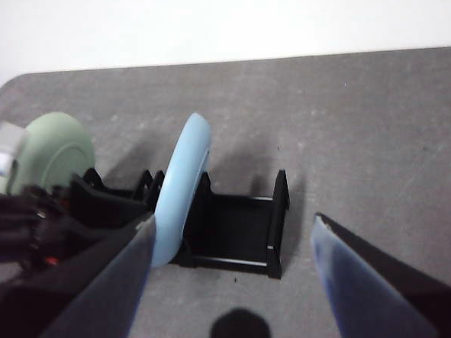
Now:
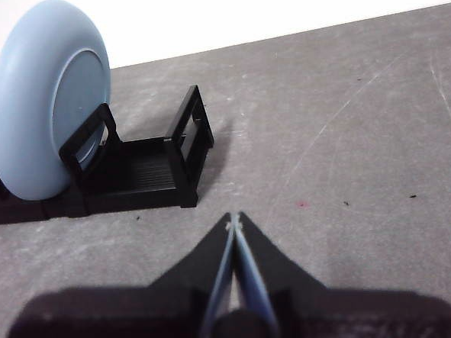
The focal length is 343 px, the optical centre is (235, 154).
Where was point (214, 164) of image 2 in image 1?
[291, 232]
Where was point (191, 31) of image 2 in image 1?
[261, 39]
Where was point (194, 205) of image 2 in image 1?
[279, 277]
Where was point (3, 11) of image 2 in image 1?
[79, 3]
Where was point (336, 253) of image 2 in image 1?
out of view
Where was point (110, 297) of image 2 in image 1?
on the gripper
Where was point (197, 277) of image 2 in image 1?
on the gripper
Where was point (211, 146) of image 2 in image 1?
[288, 208]
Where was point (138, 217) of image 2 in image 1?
[235, 279]
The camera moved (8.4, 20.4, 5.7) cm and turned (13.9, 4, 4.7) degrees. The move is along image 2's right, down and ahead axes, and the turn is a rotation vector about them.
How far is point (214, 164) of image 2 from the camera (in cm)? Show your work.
Match in image 1: (291, 232)
Lens distortion: small
With the camera's turn undone = (291, 232) rotated by (-13.9, -4, -4.7) degrees = (281, 321)
Shift in y = 321 - 164 = 157 px
Pixels from centre = 321 - 154 = 167 px
Depth = (focal length · move down - pixels from centre · move ahead) / shift = (343 · 20.4 - 167 · 5.7) / 157 = (6997.2 - 951.9) / 157 = 6045.3 / 157 = 38.5 cm
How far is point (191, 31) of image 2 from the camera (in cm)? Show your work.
Match in image 1: (261, 39)
Lens distortion: small
With the camera's turn undone = (261, 39) rotated by (-13.9, -4, -4.7) degrees = (231, 126)
Shift in y = 126 - 31 = 95 px
Pixels from centre = 126 - 154 = -28 px
Depth = (focal length · move down - pixels from centre · move ahead) / shift = (343 · 20.4 - (-28) · 5.7) / 95 = (6997.2 - (-159.6)) / 95 = 7156.8 / 95 = 75.3 cm
